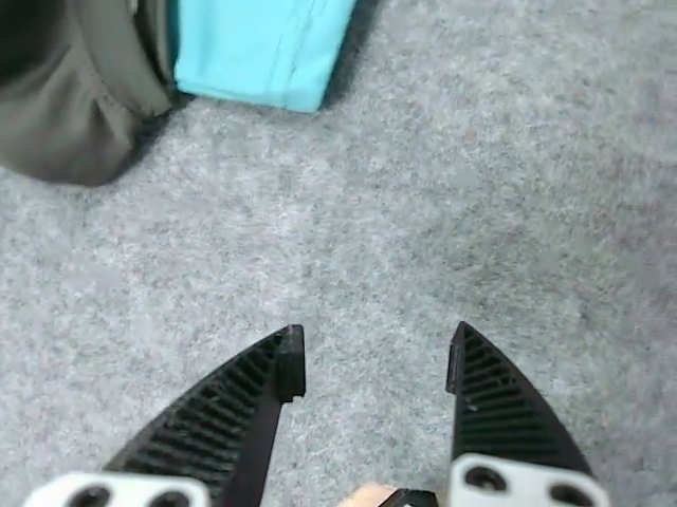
### From the camera, how far is the point at <654, 75>, in metres? Just the number.
0.166

### Say which is more distant from the camera: the point at <343, 341> or the point at <77, 482>.
point at <343, 341>

### From where this photo was taken, how far away is the point at <302, 79>, in metres? Just the number.
0.166

### Estimate depth: the point at <613, 432>. Report lengths in metres. Just the number.
0.180

### How far does the point at <294, 139> lie from the point of view of this shot, in metres? Just the number.
0.186

